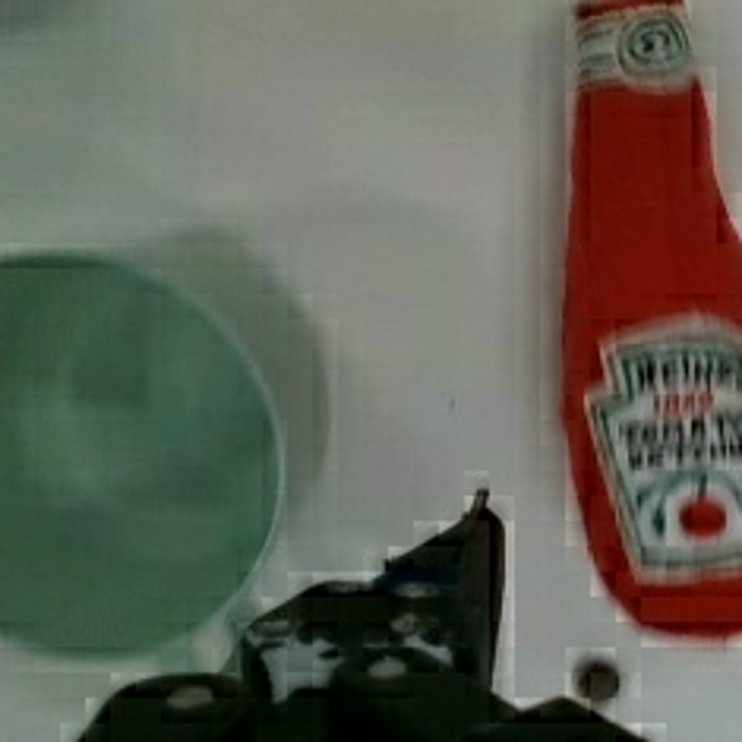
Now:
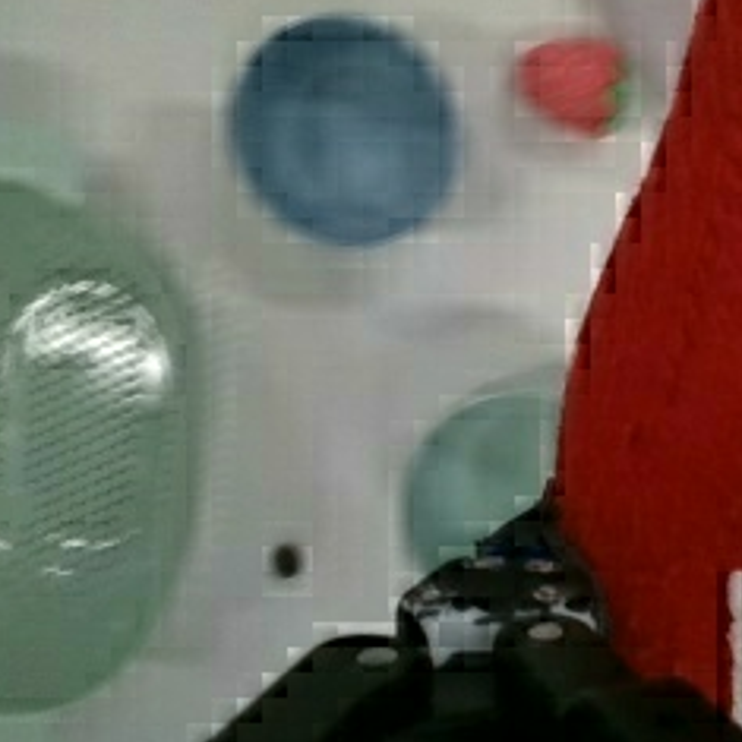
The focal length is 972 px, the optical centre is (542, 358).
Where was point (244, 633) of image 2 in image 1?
out of view
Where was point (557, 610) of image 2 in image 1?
on the gripper
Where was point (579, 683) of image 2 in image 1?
on the gripper
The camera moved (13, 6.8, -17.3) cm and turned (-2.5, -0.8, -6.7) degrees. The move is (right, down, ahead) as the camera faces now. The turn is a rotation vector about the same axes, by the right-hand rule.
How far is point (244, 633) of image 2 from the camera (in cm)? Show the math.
In image 1: out of view, so can't triangulate
Depth by eye ~ 47.6 cm
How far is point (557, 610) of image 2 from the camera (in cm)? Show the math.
In image 1: it moves with the camera, so can't triangulate
Depth by eye ~ 11.4 cm
